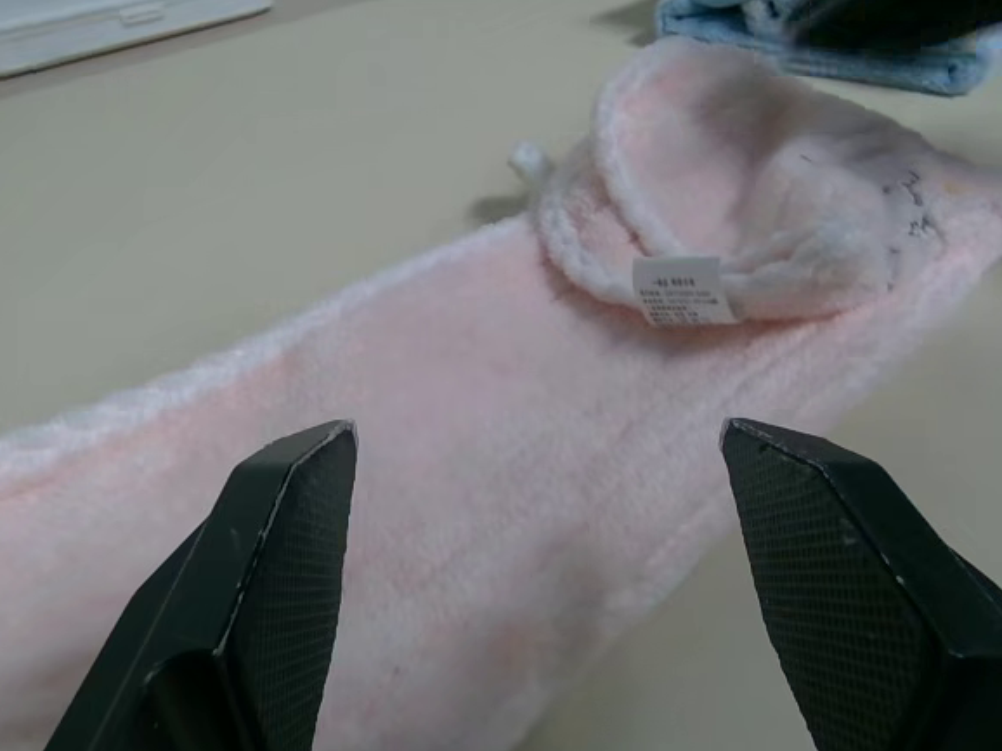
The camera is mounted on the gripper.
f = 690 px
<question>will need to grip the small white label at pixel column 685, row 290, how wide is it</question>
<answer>0.8 in</answer>
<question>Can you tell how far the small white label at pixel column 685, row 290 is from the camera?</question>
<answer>Maybe 6.5 in.</answer>
